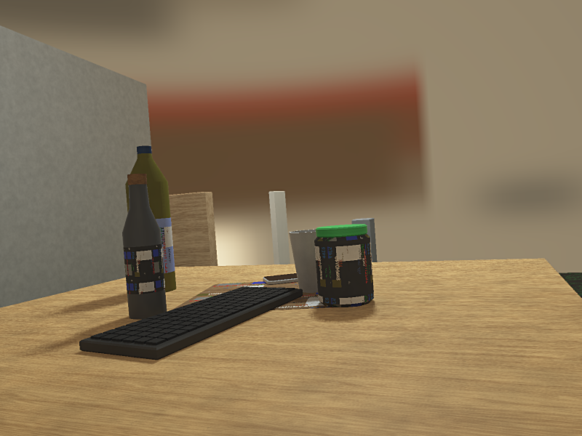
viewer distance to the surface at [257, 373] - 474 mm
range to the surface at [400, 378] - 433 mm
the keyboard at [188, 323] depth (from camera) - 630 mm
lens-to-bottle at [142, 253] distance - 756 mm
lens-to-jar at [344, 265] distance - 729 mm
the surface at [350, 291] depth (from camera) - 730 mm
